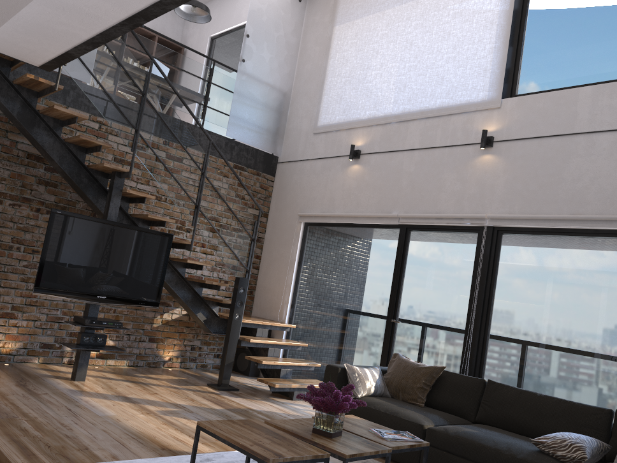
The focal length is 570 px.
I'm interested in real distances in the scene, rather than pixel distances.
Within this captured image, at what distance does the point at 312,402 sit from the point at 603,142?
335 cm

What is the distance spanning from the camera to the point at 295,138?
25.2 ft

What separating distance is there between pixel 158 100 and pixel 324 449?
12.6ft

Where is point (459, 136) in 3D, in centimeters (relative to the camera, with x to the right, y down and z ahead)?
(154, -97, 577)

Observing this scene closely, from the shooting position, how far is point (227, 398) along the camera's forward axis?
18.2 feet

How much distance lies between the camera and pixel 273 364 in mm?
6042

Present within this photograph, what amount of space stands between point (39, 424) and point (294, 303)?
377 centimetres

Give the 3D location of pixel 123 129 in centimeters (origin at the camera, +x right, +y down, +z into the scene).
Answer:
(-173, -96, 531)

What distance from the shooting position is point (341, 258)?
22.0ft

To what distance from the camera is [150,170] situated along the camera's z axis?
5.51 metres

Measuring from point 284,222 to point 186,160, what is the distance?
2.04 metres

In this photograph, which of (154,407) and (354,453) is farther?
(154,407)

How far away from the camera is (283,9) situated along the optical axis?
7766 mm

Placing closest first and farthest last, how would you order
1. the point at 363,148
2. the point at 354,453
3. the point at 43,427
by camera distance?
1. the point at 354,453
2. the point at 43,427
3. the point at 363,148

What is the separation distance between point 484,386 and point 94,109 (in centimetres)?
478

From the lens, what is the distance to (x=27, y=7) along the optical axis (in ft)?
12.1

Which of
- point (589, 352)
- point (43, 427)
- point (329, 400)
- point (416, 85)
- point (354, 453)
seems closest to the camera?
point (354, 453)

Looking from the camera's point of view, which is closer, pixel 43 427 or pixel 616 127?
pixel 43 427

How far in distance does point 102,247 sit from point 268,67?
142 inches

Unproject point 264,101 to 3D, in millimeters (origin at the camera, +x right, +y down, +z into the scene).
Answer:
(-592, -1732, 7579)

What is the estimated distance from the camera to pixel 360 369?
4750 millimetres

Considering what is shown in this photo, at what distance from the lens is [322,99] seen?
291 inches
